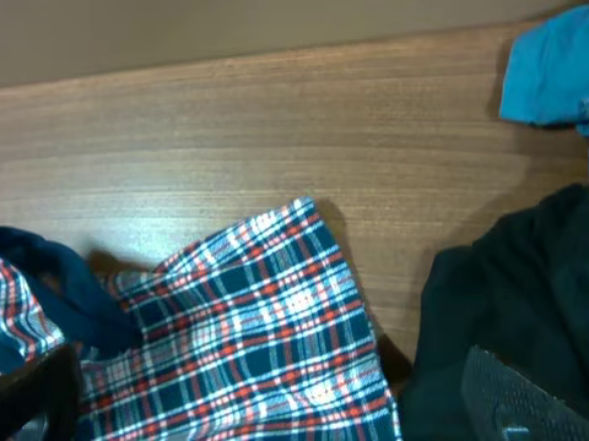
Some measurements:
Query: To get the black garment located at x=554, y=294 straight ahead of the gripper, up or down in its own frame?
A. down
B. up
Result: A.
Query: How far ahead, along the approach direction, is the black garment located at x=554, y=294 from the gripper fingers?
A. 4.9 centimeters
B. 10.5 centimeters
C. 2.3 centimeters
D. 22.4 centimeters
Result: B.
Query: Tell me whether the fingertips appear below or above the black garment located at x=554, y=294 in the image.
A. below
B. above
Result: A.
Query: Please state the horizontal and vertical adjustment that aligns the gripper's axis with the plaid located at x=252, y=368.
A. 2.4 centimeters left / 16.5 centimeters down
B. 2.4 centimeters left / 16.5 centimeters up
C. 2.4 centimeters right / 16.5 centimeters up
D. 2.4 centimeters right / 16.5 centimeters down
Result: A.
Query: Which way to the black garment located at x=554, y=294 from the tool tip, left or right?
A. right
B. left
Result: A.
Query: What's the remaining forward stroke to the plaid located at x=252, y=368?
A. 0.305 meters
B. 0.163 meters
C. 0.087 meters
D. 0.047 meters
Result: B.
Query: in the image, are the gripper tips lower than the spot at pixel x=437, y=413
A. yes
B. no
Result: B.
